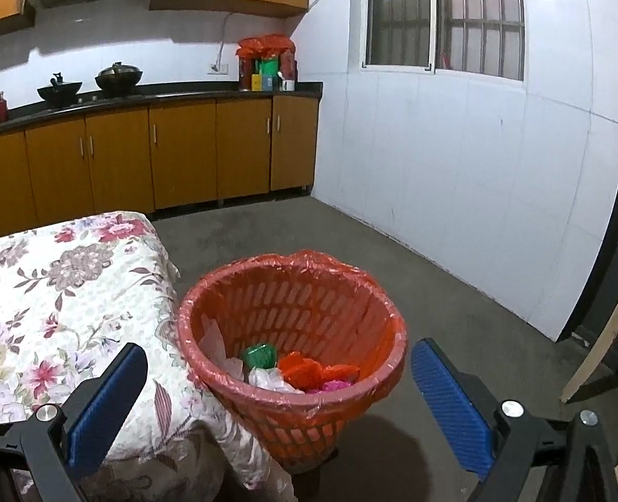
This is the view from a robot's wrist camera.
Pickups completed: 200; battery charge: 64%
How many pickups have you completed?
200 pickups
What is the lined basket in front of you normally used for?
Holding trash
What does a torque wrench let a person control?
It lets a person control how tightly a bolt or nut is turned.
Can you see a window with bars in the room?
Yes, there is a barred window on the wall at the upper right.
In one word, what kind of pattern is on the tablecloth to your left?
Floral
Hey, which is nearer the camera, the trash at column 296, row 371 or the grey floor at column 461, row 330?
The nearer one is the trash.
